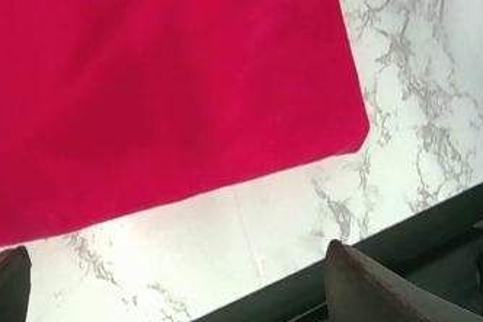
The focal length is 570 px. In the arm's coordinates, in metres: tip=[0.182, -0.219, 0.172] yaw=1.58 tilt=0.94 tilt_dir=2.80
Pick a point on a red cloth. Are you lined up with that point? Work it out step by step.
Red cloth: at (104, 15)
Where the gripper would land if lowered straight down: (58, 222)
Offset right in the picture ≈ 0.022 m
Offset up in the picture ≈ 0.101 m
Picture right, in the arm's axes = (cos(yaw), sin(yaw)) = (cos(1.58), sin(1.58)) = (-0.009, 1.000)
Picture up, in the arm's axes = (-sin(yaw), cos(yaw)) = (-1.000, -0.009)
Move = offset right × picture right + offset up × picture up = 0.022 × (-0.009, 1.000) + 0.101 × (-1.000, -0.009) = (-0.101, 0.021) m
Goal = tip + move = (0.182, -0.219) + (-0.101, 0.021) = (0.081, -0.198) m
Length of the move = √((-0.101)² + 0.021²) = 0.103 m
Lined up (within 0.02 m)? 0.103 ≥ 0.02, so no
